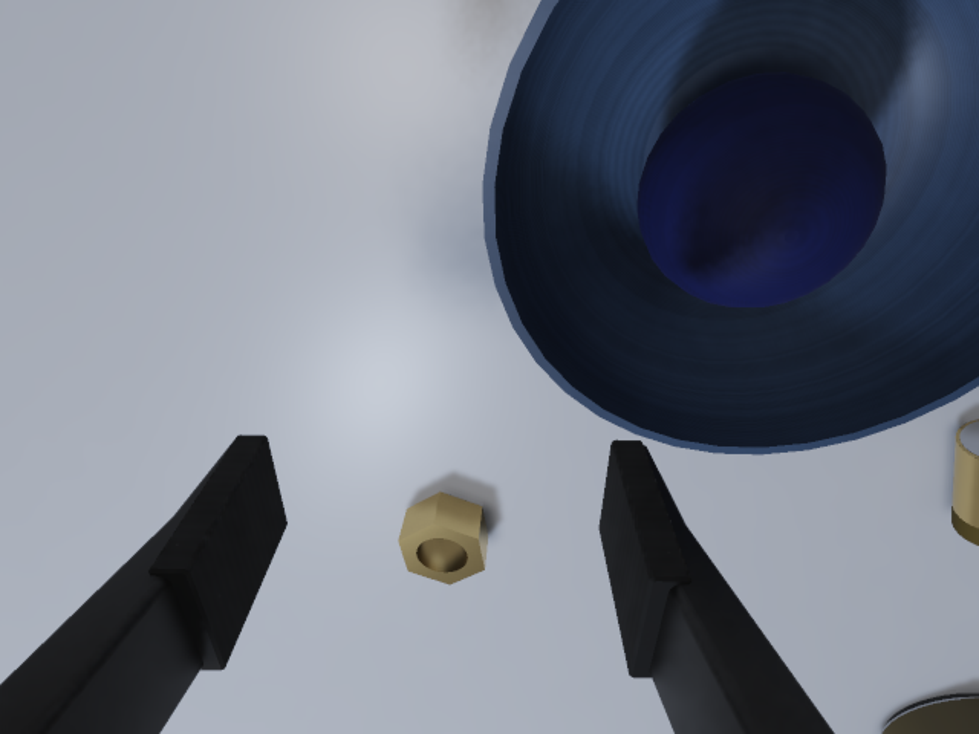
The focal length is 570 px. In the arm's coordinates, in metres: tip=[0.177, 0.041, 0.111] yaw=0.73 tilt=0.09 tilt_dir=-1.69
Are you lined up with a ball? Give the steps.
Ball: pixel (762, 190)
Going straight down, the gripper lands at: (485, 276)
Gap right in the image ≈ 0.068 m
Gap up in the image ≈ 0.052 m
Image right, in the arm's axes = (cos(yaw), sin(yaw)) = (cos(0.73), sin(0.73)) = (0.745, 0.667)
Image up, in the arm's axes = (-sin(yaw), cos(yaw)) = (-0.667, 0.745)
Move = gap right × image right + gap up × image up = 0.068 × (0.745, 0.667) + 0.052 × (-0.667, 0.745) = (0.016, 0.084) m
Target = tip + move = (0.177, 0.041) + (0.016, 0.084) = (0.193, 0.125) m
Distance to move = √(0.016² + 0.084²) = 0.086 m
Lined up (within 0.02 m)? 0.086 ≥ 0.02, so no
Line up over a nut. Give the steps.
Nut: pixel (439, 552)
Going straight down, the gripper lands at: (485, 276)
Gap right in the image ≈ -0.020 m
Gap up in the image ≈ -0.148 m
Image right, in the arm's axes = (cos(yaw), sin(yaw)) = (cos(0.73), sin(0.73)) = (0.745, 0.667)
Image up, in the arm's axes = (-sin(yaw), cos(yaw)) = (-0.667, 0.745)
Move = gap right × image right + gap up × image up = -0.020 × (0.745, 0.667) + (-0.148) × (-0.667, 0.745) = (0.084, -0.124) m
Target = tip + move = (0.177, 0.041) + (0.084, -0.124) = (0.261, -0.083) m
Distance to move = √(0.084² + (-0.124)²) = 0.150 m
Lined up before the move (within 0.02 m)? 0.150 ≥ 0.02, so no
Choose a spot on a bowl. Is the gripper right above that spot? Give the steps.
Bowl: pixel (681, 344)
Going straight down, the gripper lands at: (485, 276)
Gap right in the image ≈ 0.071 m
Gap up in the image ≈ -0.014 m
Image right, in the arm's axes = (cos(yaw), sin(yaw)) = (cos(0.73), sin(0.73)) = (0.745, 0.667)
Image up, in the arm's axes = (-sin(yaw), cos(yaw)) = (-0.667, 0.745)
Move = gap right × image right + gap up × image up = 0.071 × (0.745, 0.667) + (-0.014) × (-0.667, 0.745) = (0.062, 0.037) m
Target = tip + move = (0.177, 0.041) + (0.062, 0.037) = (0.239, 0.078) m
Distance to move = √(0.062² + 0.037²) = 0.072 m
Lined up (within 0.02 m)? 0.072 ≥ 0.02, so no
